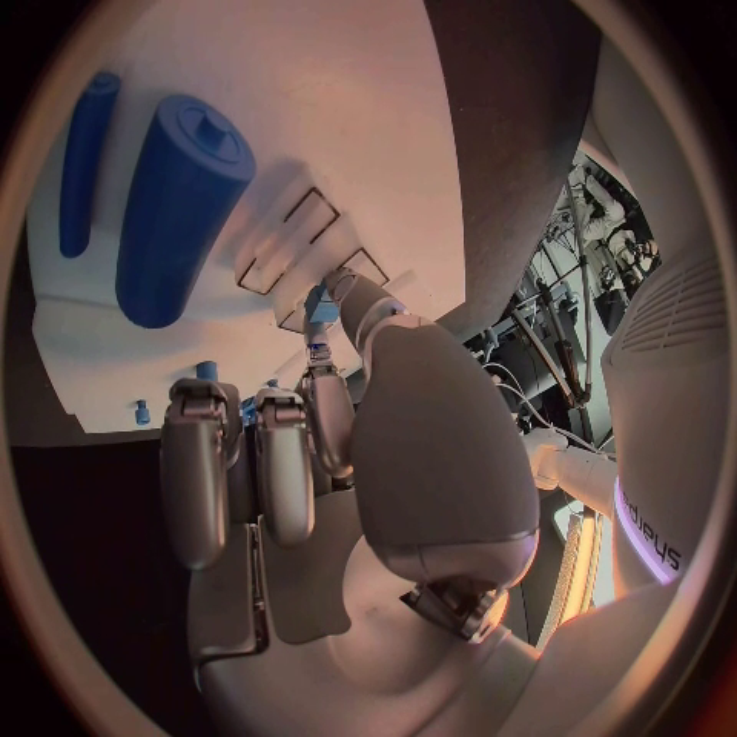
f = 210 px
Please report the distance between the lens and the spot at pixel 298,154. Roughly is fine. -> That's 6 cm.
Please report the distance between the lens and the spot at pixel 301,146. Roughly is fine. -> That's 6 cm.
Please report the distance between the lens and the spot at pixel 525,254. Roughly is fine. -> That's 22 cm.
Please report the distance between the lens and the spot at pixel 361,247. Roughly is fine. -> That's 9 cm.
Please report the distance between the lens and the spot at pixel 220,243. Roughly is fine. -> That's 8 cm.
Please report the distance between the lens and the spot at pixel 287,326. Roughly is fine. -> That's 13 cm.
